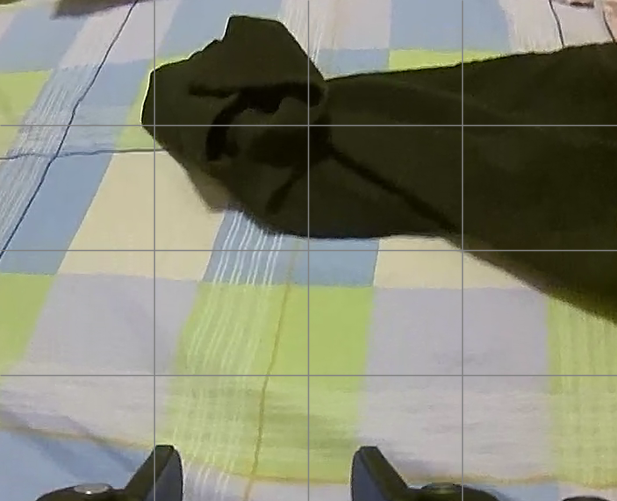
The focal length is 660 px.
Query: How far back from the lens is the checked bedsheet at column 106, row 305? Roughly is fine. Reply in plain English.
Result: Maybe 552 mm.
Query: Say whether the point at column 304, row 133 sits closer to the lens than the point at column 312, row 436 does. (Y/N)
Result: N
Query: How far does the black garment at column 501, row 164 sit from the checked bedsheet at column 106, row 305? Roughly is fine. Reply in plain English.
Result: Best guess: 372 mm.
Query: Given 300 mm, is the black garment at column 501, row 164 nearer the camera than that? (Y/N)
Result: N
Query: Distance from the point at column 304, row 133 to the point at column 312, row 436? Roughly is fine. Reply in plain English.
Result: They're about 275 mm apart.
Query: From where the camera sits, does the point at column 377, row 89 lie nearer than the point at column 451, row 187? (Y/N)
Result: N
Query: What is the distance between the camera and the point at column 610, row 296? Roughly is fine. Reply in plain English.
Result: It's roughly 489 mm from the lens.
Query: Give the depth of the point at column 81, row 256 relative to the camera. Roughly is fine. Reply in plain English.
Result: Around 589 mm.
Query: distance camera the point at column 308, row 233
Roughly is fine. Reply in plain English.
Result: I'd say 578 mm.
